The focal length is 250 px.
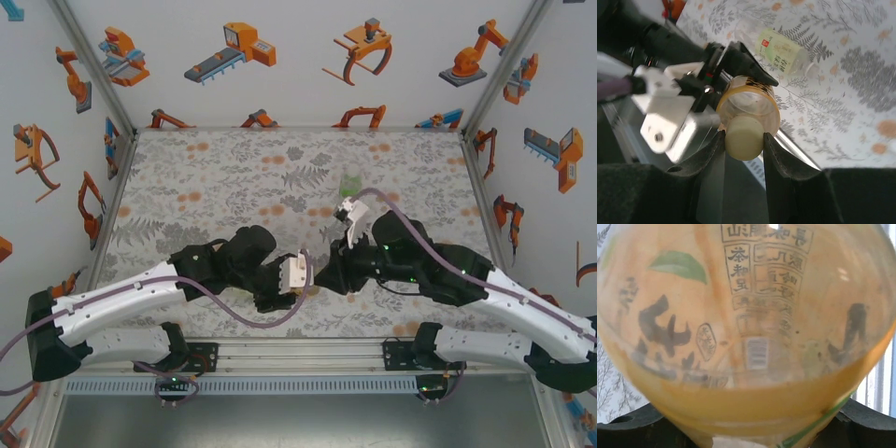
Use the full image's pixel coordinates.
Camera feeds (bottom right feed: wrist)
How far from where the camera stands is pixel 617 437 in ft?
0.169

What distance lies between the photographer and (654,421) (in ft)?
0.232

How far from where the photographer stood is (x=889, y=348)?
0.940 ft

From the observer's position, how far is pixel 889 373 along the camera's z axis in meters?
0.288

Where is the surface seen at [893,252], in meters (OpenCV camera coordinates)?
(0.173, -0.099, 0.283)

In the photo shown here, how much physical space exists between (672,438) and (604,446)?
36 millimetres

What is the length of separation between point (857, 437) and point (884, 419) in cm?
1.6

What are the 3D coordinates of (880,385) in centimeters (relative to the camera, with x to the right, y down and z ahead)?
(16.2, 6.0, 28.9)

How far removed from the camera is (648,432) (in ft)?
0.214

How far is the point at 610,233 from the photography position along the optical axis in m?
0.315

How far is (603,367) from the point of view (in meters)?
0.322

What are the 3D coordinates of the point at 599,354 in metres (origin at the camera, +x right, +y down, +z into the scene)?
(-0.191, 0.024, 0.322)

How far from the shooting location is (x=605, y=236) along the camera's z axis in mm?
316

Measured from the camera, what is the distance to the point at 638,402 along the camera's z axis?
319 millimetres
